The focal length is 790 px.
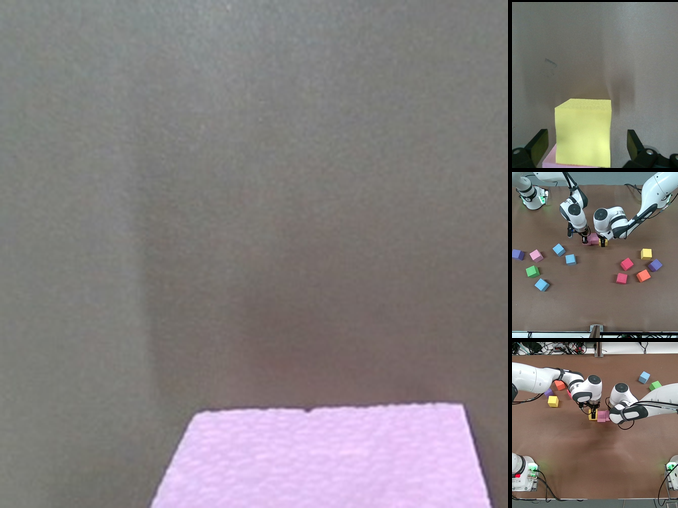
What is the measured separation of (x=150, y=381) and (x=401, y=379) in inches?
2.24

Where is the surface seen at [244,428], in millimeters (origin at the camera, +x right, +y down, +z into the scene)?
(-2, 37, 165)

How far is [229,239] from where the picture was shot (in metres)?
0.174

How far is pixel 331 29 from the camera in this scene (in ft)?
0.537

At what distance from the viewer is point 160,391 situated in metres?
0.182

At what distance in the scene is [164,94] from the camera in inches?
6.76

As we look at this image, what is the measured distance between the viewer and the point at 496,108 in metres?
0.160

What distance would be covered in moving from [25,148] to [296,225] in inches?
2.37

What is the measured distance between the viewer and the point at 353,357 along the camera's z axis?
0.174m

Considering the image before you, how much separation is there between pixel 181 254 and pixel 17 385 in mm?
50

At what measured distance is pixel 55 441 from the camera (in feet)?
0.615

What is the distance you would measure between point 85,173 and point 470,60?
0.279 ft

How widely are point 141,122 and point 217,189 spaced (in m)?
0.021

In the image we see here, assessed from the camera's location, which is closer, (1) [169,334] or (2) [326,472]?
(2) [326,472]

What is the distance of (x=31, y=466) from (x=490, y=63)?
13.8 centimetres

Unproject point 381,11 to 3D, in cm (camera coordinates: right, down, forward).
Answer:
(2.6, -5.0, 16.1)

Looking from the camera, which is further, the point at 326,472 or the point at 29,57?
the point at 29,57

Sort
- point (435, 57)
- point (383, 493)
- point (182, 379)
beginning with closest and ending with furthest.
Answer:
point (383, 493) → point (435, 57) → point (182, 379)

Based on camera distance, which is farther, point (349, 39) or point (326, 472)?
point (349, 39)

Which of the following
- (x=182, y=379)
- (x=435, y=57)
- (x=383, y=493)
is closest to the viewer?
(x=383, y=493)

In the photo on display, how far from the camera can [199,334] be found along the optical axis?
7.04 inches

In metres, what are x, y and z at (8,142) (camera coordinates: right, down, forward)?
(-0.051, -0.023, 0.179)

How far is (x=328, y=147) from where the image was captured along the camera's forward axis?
6.60 inches
